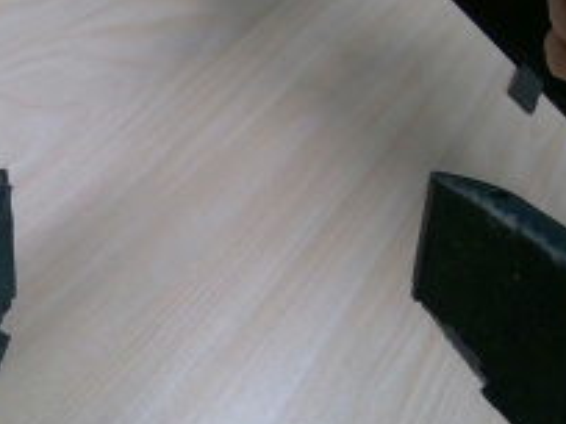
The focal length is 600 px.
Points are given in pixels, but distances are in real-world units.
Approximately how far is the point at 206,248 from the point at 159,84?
0.239 feet

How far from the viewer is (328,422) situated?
0.728 ft

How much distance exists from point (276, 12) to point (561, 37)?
12.9 centimetres

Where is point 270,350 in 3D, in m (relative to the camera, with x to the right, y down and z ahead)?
(-0.005, 0.049, 0.220)

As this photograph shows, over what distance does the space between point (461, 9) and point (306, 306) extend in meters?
0.295

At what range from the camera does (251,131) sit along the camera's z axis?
0.264 m

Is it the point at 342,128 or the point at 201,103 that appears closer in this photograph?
the point at 201,103

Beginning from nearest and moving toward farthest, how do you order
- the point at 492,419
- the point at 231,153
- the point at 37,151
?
the point at 37,151
the point at 231,153
the point at 492,419

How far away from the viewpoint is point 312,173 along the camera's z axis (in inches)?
10.82

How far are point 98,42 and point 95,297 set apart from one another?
0.108 meters

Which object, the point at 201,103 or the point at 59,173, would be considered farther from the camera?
the point at 201,103

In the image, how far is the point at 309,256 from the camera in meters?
0.252

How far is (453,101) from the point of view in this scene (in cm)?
37.5

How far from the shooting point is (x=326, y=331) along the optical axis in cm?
23.9

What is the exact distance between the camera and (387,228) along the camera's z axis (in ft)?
0.944

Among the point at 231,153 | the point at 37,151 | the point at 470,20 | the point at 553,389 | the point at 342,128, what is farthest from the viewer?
the point at 470,20

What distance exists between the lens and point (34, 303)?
0.174 metres

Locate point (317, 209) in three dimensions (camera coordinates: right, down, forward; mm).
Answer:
(14, -1, 266)

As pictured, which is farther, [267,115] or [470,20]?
[470,20]

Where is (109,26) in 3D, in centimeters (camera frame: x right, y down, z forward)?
(-7.2, -7.8, 24.1)

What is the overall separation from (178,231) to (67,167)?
4.6cm

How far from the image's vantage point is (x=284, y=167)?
266 mm

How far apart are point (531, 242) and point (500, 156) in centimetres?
32.2
